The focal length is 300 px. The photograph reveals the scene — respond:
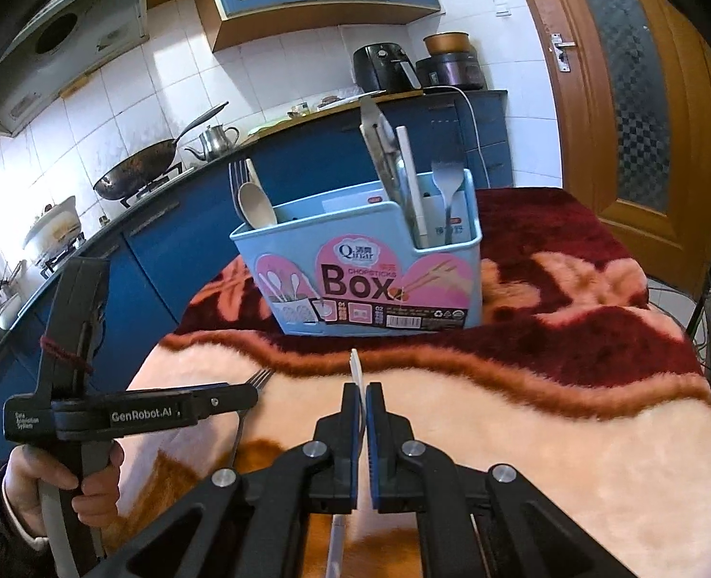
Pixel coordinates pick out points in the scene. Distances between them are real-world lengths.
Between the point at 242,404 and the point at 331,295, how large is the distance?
105 mm

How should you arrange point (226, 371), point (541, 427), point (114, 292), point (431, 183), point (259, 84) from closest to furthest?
point (541, 427) → point (431, 183) → point (226, 371) → point (114, 292) → point (259, 84)

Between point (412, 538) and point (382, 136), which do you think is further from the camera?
point (382, 136)

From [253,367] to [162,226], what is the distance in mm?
599

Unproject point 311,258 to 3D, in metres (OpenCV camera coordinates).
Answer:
(-0.032, -0.022, 0.209)

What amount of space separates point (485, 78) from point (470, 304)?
1.53 metres

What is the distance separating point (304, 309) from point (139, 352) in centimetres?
73.9

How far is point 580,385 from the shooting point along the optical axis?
0.14 m

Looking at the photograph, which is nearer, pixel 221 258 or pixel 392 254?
pixel 392 254

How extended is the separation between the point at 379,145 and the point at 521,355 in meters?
0.18

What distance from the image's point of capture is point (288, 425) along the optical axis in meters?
0.18

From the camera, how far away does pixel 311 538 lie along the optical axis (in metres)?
0.11

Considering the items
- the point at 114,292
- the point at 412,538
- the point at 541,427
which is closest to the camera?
the point at 412,538

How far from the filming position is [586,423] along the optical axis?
4.54 inches

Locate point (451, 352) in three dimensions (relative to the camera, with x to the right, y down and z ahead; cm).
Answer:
(6.7, 4.4, 19.5)

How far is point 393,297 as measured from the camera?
0.21 m

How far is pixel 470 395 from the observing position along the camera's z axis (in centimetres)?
16.2

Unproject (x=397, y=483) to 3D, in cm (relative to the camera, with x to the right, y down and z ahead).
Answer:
(1.1, 5.1, 6.5)

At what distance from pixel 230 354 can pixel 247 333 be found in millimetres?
31

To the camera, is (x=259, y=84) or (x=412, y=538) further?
(x=259, y=84)

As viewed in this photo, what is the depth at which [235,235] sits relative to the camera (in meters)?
0.22

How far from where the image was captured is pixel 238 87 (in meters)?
0.97

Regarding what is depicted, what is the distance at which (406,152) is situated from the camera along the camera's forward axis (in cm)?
20.4
